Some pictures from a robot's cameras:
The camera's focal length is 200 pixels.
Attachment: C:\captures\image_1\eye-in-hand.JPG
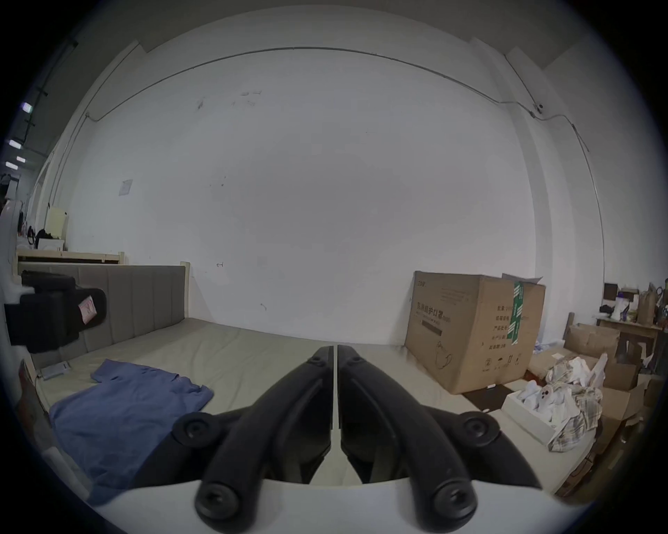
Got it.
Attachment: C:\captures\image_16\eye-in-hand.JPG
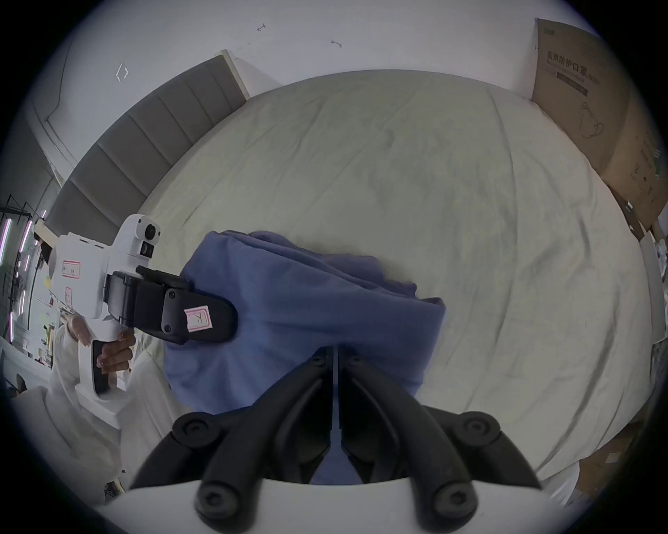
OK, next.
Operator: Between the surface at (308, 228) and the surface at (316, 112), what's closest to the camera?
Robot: the surface at (308, 228)
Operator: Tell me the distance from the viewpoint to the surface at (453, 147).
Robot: 8.7 inches
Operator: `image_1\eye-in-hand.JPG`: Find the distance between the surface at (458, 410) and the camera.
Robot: 19.3 inches
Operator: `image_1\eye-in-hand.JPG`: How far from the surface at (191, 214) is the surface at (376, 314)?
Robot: 57.4 inches
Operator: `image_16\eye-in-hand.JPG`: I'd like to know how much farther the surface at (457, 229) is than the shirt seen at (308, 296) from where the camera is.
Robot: 1.5 inches
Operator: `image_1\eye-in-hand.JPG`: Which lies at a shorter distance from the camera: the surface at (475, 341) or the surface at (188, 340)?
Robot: the surface at (475, 341)
